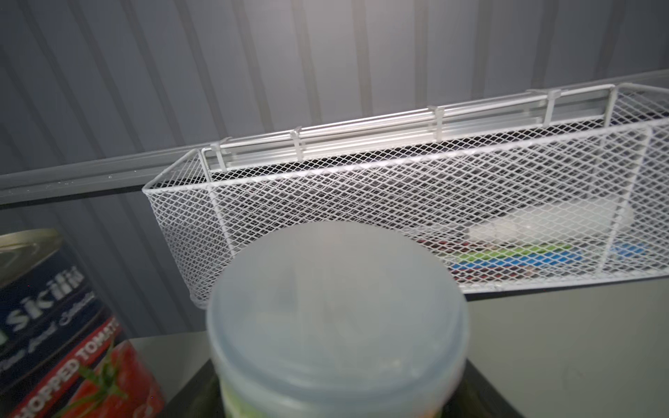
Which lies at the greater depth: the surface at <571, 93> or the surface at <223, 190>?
the surface at <571, 93>
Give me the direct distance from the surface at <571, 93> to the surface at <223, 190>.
12.0 inches
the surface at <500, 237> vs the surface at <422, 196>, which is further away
the surface at <500, 237>
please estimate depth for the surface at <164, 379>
6.0 inches
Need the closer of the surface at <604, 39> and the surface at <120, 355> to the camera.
the surface at <120, 355>
